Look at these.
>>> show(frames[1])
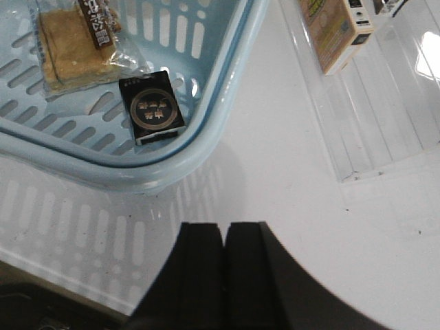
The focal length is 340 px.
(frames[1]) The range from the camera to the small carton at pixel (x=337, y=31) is 40 cm.
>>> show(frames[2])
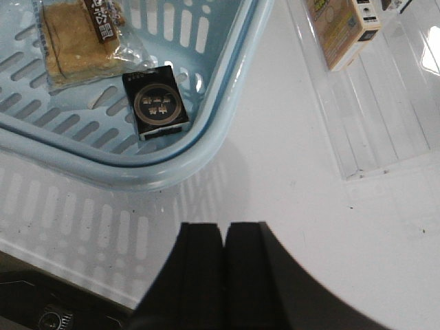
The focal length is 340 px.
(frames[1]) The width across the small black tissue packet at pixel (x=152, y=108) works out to 5 cm.
